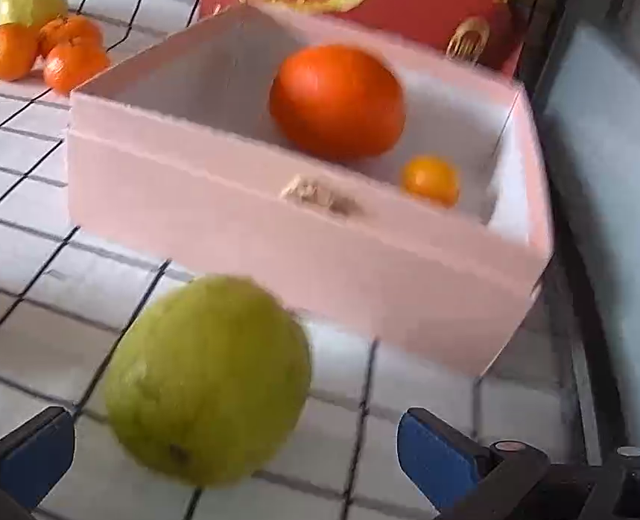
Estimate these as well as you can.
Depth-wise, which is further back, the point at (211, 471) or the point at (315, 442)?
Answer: point at (315, 442)
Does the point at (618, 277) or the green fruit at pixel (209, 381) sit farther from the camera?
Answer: point at (618, 277)
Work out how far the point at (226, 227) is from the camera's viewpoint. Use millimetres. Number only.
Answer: 215
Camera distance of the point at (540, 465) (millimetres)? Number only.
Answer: 84
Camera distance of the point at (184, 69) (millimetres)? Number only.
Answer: 291
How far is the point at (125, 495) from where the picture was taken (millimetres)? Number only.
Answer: 153
